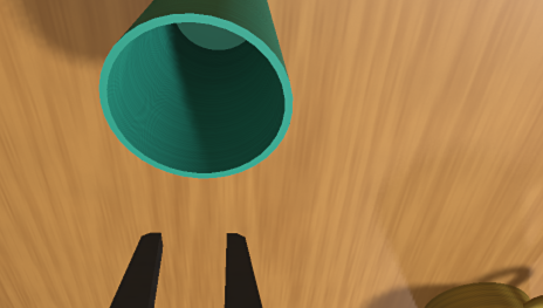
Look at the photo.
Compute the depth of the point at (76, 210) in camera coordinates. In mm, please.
Approximately 356 mm.
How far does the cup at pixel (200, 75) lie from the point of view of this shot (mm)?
Approximately 252 mm.
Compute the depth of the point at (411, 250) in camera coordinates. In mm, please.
Approximately 380 mm.
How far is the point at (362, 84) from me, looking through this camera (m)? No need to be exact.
Approximately 0.29 m.
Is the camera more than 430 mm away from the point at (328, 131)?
No.
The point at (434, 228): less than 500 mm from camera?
Yes.
